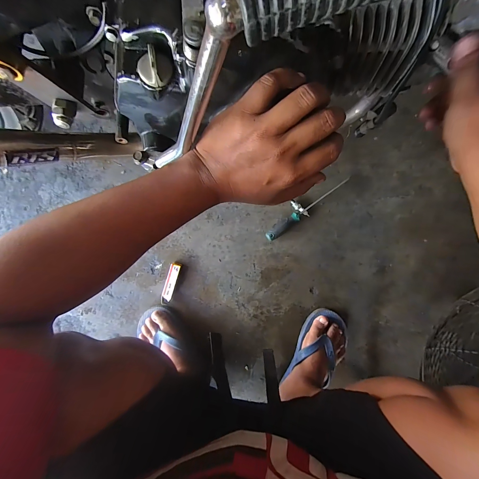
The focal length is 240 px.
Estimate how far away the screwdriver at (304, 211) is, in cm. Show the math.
Edges: (265, 235), (349, 177)
Actual size across the line of sight ≈ 23.4 cm
Size in the image = √((349 - 265)² + (235 - 177)²) = 102 px
Depth = focal length × actual size / size in the image = 240 × 23.4 / 102 = 55.1 cm
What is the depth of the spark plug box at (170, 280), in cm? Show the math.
Edges: (177, 262), (163, 304)
Actual size across the line of sight ≈ 10.3 cm
Size in the image = √((177 - 163)² + (304 - 262)²) = 44 px
Depth = focal length × actual size / size in the image = 240 × 10.3 / 44 = 56.2 cm
